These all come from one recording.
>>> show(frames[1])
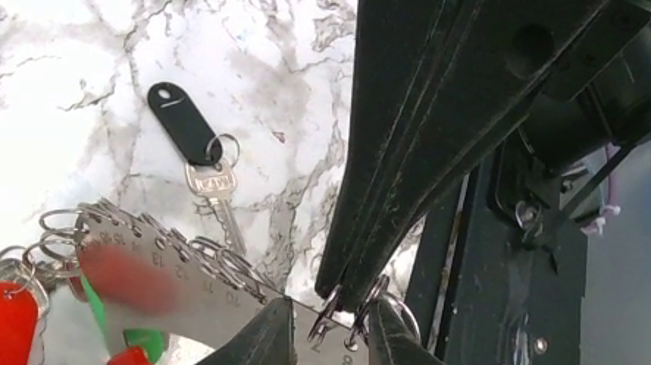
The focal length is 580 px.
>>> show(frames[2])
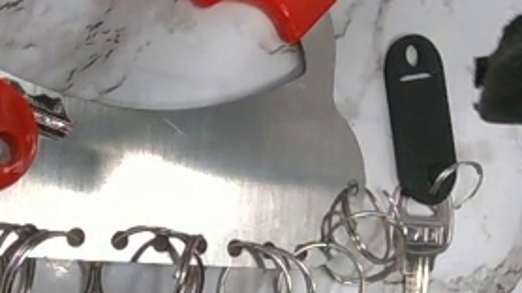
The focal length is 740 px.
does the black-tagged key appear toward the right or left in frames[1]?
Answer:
left
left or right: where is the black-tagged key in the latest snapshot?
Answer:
right
